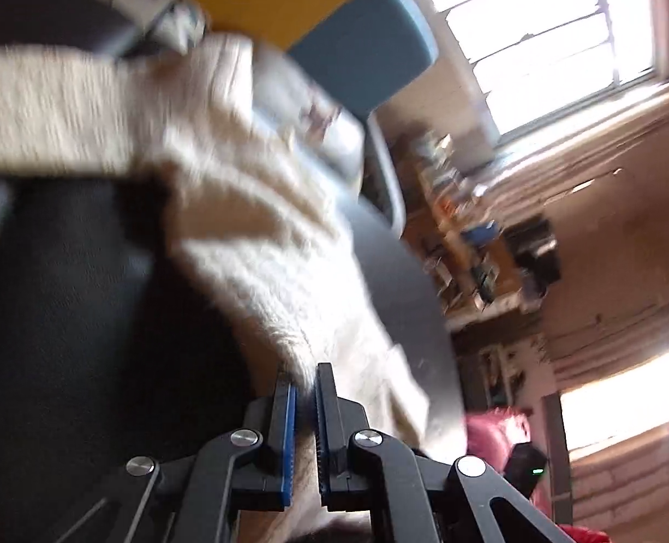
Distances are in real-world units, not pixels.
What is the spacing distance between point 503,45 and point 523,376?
2.41 metres

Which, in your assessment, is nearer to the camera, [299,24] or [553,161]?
[299,24]

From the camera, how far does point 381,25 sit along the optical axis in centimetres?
77.6

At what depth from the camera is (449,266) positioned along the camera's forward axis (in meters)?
1.66

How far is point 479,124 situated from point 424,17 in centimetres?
63.7

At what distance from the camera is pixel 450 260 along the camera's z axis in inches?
64.20

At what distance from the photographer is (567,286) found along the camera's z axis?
247.3 centimetres

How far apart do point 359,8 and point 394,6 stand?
0.366ft

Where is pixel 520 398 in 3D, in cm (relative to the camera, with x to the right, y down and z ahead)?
(157.8, 103.2, 234.1)

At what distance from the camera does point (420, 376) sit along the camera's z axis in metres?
0.58

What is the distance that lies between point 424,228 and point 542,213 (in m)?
1.45

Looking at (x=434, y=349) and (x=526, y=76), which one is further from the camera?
(x=526, y=76)

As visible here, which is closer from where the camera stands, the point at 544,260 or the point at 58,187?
the point at 58,187

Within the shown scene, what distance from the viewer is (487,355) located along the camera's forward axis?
8.271 feet

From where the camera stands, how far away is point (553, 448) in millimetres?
2047

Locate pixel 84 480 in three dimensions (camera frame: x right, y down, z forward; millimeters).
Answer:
(-135, 116, 119)

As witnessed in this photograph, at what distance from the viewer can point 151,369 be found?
18.8 cm
